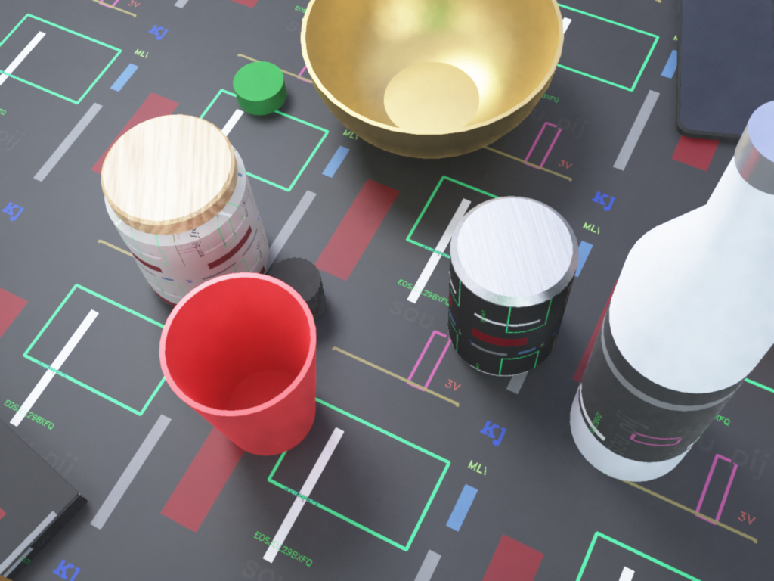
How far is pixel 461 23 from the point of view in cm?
72.3

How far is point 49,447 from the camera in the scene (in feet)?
1.951

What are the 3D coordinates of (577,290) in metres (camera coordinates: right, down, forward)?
(0.132, 0.000, 0.630)

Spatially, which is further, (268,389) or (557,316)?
(268,389)

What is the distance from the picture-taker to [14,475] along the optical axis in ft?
1.870

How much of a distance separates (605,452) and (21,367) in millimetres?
392

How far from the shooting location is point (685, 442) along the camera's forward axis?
1.661 feet

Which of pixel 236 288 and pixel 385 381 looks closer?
pixel 236 288

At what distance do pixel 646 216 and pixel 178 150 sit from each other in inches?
13.08

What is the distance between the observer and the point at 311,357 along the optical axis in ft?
1.628

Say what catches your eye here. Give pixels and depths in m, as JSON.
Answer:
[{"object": "bowl", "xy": [431, 68], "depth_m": 0.725}, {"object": "cap", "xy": [260, 88], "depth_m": 0.706}]

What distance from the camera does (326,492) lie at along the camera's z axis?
0.572m

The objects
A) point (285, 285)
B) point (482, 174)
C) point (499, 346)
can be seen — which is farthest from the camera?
point (482, 174)

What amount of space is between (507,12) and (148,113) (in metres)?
0.293

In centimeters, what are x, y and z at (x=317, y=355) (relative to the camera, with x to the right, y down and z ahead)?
(-4.7, 4.4, 61.7)

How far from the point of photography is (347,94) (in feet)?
2.282

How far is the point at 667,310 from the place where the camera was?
397mm

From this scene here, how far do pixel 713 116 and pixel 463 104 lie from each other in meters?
0.188
